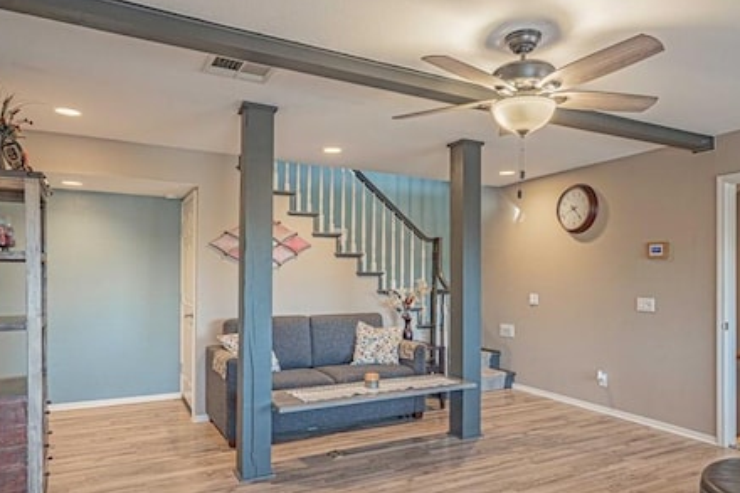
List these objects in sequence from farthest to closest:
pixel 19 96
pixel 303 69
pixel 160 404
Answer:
pixel 160 404 → pixel 19 96 → pixel 303 69

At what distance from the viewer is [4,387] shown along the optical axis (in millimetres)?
2947

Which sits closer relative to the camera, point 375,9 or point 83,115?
point 375,9

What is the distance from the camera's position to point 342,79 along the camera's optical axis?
2.97m

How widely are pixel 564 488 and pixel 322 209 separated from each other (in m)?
3.64

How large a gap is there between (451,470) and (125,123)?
3.59m

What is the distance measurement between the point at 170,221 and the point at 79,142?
4.58 ft

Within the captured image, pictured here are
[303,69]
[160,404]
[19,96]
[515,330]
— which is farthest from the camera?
[515,330]

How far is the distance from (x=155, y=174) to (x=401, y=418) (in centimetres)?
323

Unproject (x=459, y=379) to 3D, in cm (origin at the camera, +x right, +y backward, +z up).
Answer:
(76, -436, -113)

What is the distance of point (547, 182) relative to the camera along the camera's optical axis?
6.13 metres

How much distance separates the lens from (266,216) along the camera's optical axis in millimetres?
3594

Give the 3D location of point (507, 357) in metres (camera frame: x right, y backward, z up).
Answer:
(1.76, -6.60, -1.43)

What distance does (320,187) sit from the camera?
5.81 meters

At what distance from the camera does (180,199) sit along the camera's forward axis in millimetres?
5797

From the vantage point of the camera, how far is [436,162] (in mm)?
5452

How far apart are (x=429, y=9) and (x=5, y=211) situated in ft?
14.7

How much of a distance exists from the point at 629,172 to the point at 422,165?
2.04 m

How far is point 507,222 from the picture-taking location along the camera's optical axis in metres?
6.73

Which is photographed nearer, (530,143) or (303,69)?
(303,69)

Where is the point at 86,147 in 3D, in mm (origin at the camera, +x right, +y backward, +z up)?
(-2430, -4589, 844)

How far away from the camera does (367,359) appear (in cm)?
518

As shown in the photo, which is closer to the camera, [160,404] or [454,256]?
[454,256]
